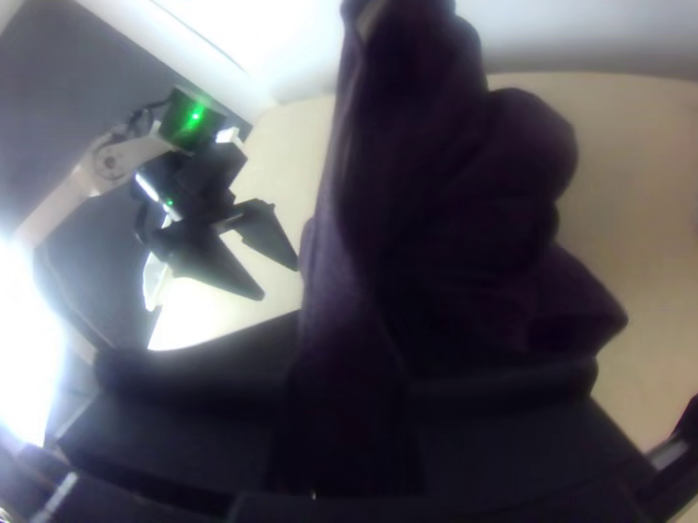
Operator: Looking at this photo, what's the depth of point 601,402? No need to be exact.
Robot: Roughly 18 cm
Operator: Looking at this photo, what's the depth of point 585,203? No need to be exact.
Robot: Roughly 23 cm
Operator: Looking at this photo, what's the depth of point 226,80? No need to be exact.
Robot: Roughly 123 cm
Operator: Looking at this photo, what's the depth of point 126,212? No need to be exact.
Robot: Roughly 121 cm
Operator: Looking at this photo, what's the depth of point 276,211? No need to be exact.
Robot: Roughly 55 cm
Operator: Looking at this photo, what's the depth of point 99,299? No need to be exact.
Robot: Roughly 118 cm
